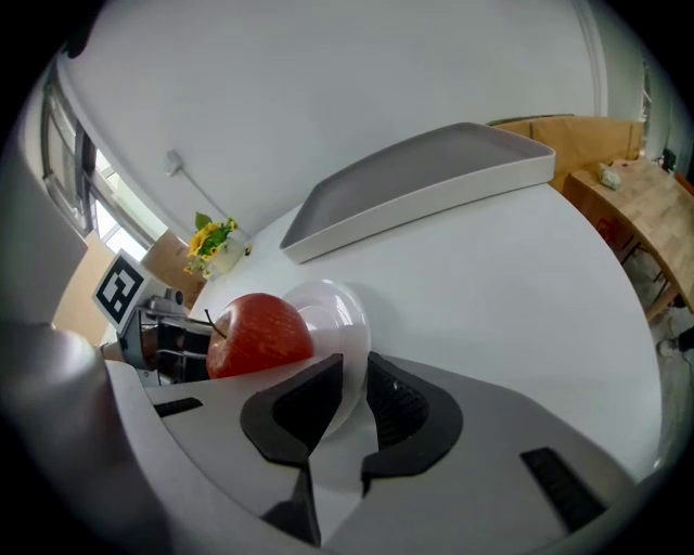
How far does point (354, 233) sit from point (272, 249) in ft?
0.859

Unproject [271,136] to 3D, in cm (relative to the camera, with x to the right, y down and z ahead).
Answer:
(-27.0, -46.7, 41.2)

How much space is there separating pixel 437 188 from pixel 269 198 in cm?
66.0

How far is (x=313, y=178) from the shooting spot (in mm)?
542

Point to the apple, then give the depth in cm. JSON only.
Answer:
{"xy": [259, 335], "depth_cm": 10.7}

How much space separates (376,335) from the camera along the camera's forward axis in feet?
0.403

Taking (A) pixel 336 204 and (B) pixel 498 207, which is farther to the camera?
(A) pixel 336 204

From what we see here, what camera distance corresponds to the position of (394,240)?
173 millimetres

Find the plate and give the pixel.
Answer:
(331, 309)

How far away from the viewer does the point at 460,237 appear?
132 millimetres

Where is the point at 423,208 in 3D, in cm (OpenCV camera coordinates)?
(7.4, -7.1, 15.7)

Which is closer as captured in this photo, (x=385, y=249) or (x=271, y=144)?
(x=385, y=249)

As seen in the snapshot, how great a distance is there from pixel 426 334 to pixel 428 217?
12.6cm

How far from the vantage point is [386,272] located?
0.154 meters

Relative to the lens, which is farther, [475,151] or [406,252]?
[475,151]

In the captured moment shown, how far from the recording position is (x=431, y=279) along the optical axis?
12.6 centimetres

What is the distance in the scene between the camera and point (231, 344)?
0.099 meters

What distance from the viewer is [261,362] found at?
0.102 metres

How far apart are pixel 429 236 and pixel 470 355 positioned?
0.111m
